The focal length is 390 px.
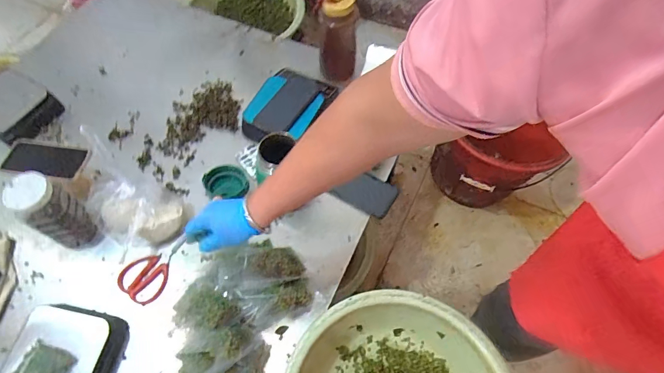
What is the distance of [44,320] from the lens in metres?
0.61

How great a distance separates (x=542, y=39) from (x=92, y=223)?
0.80 metres

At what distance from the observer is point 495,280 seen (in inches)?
46.96

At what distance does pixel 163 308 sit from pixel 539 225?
3.785 feet

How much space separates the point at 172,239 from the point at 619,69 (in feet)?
2.38

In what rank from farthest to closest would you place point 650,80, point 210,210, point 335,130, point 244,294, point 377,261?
point 377,261 > point 244,294 > point 210,210 > point 335,130 > point 650,80

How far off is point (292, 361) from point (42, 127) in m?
0.75

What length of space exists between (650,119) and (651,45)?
1.80 inches

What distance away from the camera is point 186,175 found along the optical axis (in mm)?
810

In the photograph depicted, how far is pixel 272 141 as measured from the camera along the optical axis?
698 millimetres

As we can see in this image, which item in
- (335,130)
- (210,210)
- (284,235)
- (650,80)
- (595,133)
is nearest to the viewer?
(650,80)

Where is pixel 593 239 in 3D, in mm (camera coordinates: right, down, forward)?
(359, 74, 559)

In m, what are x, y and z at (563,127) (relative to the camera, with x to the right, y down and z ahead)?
(0.144, -0.037, 0.252)

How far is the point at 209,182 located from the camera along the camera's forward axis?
2.558ft

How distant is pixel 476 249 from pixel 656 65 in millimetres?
1126

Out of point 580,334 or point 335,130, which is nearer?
point 335,130

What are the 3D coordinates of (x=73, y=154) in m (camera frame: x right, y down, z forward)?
(-0.521, -0.064, 0.747)

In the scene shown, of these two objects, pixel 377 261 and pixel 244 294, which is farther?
pixel 377 261

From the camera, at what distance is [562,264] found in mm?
589

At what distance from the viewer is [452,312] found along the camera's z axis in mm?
695

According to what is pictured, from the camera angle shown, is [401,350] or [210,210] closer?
[210,210]

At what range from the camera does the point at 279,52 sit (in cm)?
100.9

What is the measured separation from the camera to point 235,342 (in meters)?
0.58
